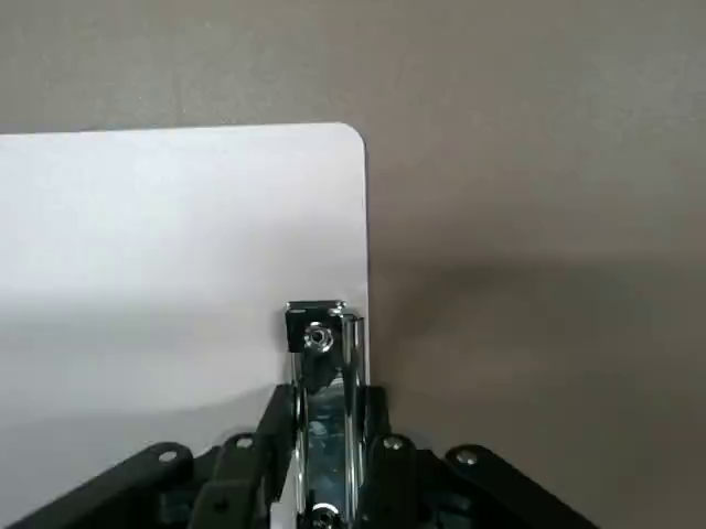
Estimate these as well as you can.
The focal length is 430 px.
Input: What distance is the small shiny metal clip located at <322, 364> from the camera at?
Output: 14.5cm
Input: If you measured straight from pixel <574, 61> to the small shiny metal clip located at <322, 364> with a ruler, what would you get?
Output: 13.2cm
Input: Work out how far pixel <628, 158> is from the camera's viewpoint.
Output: 14.6cm
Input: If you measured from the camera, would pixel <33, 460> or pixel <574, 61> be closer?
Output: pixel <574, 61>
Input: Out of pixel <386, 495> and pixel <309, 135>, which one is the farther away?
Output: pixel <309, 135>
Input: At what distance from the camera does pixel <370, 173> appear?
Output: 14.8cm
